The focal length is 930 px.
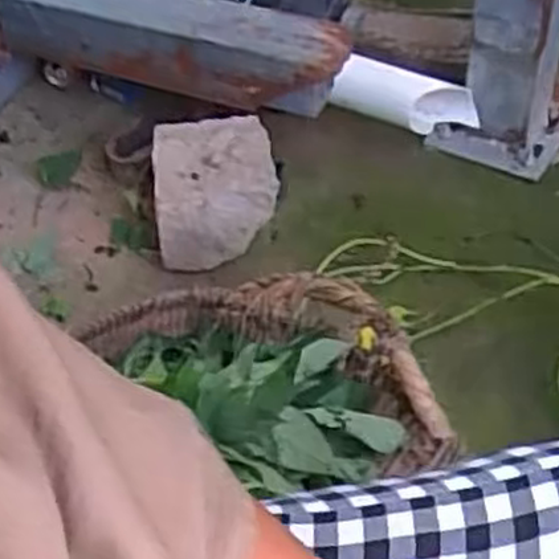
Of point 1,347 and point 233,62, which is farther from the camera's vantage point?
point 233,62

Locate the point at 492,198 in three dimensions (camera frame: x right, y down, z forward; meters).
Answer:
(0.321, -0.123, 1.426)

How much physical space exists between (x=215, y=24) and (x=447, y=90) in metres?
0.374

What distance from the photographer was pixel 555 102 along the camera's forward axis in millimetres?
1522

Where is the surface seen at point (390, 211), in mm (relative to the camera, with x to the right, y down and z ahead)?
(164, -101, 1396)

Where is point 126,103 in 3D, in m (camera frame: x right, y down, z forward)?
(-0.279, -0.319, 1.687)

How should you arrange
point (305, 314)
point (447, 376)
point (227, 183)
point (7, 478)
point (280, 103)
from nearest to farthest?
point (7, 478), point (305, 314), point (447, 376), point (227, 183), point (280, 103)

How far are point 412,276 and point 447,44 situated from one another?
0.573m

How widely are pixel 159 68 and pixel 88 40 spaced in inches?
5.53

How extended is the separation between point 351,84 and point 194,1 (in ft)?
0.974

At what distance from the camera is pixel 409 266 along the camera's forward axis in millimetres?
1297

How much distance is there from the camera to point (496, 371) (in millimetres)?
1142

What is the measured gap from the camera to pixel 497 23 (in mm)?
1416

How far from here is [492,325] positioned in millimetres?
1187

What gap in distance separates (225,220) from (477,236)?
35.1 centimetres

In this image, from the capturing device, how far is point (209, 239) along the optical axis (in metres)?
1.279

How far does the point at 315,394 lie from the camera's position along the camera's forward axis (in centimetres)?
96.1

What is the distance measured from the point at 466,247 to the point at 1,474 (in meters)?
1.158

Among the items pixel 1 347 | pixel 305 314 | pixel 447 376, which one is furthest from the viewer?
pixel 447 376

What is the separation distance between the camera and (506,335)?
1167 mm

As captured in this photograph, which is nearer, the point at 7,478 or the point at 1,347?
the point at 7,478

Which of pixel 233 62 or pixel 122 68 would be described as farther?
pixel 122 68

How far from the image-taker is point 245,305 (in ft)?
3.447
